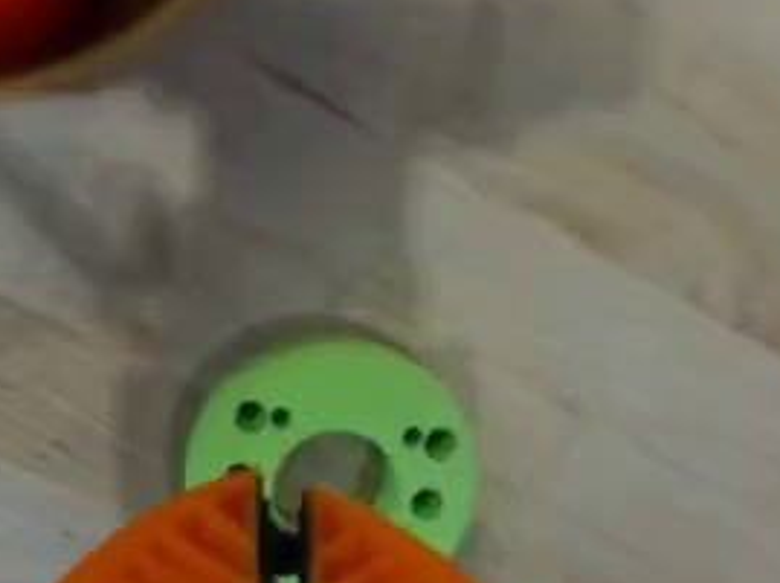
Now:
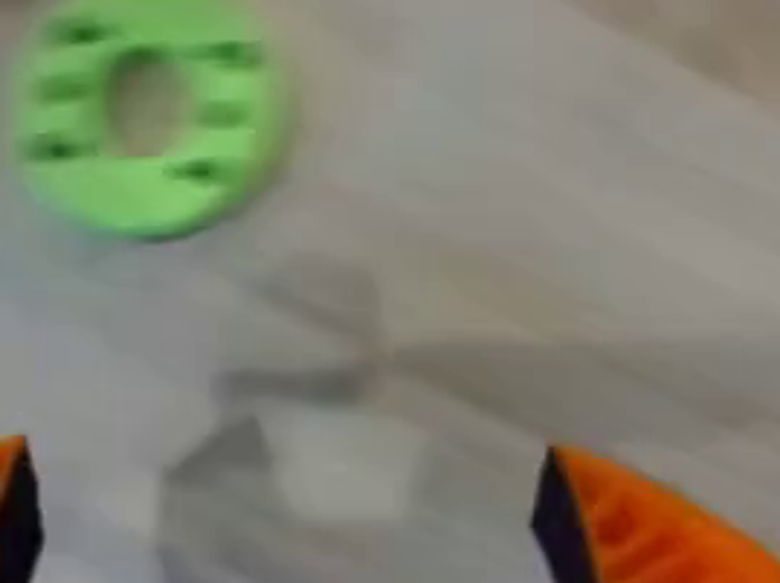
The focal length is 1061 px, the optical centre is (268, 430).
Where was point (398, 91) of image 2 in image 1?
[598, 446]
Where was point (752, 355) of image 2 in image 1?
out of view
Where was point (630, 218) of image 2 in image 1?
out of view
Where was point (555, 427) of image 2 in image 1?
out of view
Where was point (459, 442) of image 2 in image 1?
out of view
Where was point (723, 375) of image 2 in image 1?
out of view
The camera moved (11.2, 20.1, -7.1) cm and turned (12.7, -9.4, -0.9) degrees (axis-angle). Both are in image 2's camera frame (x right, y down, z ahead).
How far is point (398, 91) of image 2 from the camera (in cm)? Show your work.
In image 1: (598, 446)
Lens distortion: small
With the camera's turn undone = (598, 446) rotated by (-12.7, 9.4, 0.9) degrees = (813, 703)
Disparity in y = 703 − 91 = 612 px
Pixels from centre = 703 − 430 = 273 px
Depth = (focal length × move down − pixels from centre × move ahead) ÷ disparity = (1061 × 20.1 − 273 × (-7.1)) ÷ 612 = (21326.1 − (-1938.3)) ÷ 612 = 23264.4 ÷ 612 = 38.0 cm
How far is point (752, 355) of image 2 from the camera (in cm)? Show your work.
In image 1: out of view, so can't triangulate
Depth by eye ≈ 37.6 cm
